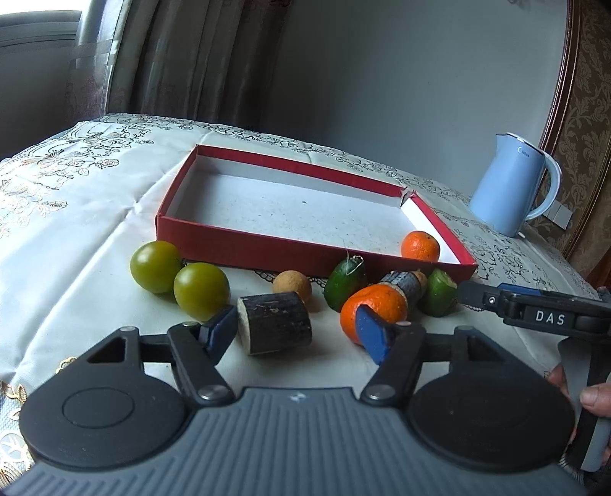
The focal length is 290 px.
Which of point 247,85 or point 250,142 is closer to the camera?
point 250,142

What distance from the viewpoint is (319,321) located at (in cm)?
19.0

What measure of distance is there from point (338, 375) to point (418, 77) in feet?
3.984

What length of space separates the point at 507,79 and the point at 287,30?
3.281 ft

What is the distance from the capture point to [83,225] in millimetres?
195

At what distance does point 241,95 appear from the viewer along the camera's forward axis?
1100mm

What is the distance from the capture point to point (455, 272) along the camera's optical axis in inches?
10.09

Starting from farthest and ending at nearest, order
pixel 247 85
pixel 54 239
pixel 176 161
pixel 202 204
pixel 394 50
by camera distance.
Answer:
pixel 247 85 → pixel 394 50 → pixel 176 161 → pixel 202 204 → pixel 54 239

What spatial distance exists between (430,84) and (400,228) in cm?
96.5

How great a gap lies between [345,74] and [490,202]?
86.3 centimetres

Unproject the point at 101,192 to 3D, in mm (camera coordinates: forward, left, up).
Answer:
(245, 206, 52)

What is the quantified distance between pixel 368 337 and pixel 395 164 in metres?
1.174

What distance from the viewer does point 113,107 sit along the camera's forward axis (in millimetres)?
542

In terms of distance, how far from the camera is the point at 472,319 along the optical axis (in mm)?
235

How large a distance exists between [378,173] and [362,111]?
0.670m

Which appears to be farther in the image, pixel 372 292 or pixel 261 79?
pixel 261 79

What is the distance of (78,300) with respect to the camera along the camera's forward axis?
0.452 ft

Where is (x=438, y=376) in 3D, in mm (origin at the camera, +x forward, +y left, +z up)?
(165, -98, -94)

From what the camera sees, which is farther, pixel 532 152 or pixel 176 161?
pixel 532 152

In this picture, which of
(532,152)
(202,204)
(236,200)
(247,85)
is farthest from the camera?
(247,85)

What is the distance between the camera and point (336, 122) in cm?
117.6

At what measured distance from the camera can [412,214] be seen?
15.51 inches

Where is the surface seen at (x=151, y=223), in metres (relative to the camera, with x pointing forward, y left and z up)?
(0.228, 0.129, 0.016)
